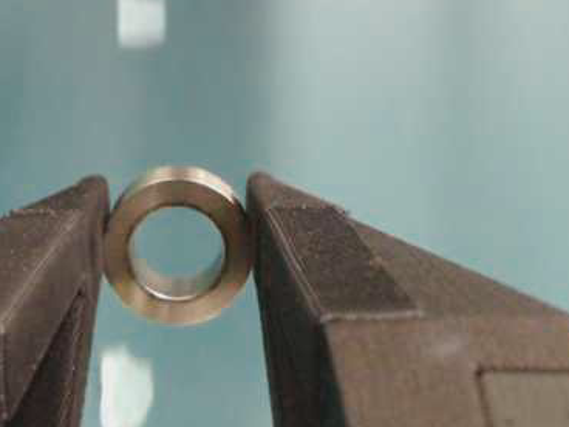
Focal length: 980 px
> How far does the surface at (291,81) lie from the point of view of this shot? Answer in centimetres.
Looks like 23.8 cm.
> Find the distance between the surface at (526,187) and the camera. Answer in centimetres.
Its depth is about 24.0 cm.
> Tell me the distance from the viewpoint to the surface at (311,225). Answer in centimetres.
12.2 cm from the camera.
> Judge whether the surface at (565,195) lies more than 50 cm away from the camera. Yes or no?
no
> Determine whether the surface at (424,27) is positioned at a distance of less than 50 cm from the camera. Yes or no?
yes
